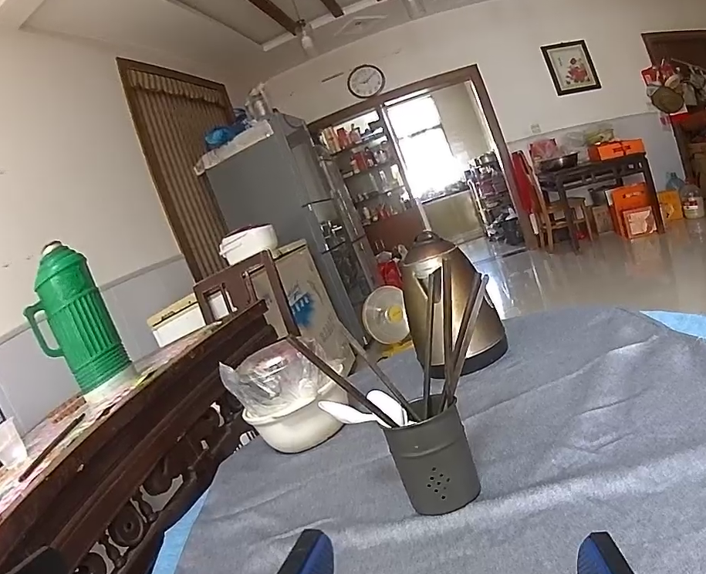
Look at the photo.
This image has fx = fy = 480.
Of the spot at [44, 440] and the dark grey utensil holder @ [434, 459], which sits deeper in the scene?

spot at [44, 440]

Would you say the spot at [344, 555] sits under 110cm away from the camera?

Yes

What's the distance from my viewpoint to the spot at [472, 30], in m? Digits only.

4.256

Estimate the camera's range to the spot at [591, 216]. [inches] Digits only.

162.0

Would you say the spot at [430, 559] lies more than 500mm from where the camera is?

No

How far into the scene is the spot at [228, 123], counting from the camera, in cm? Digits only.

396.9

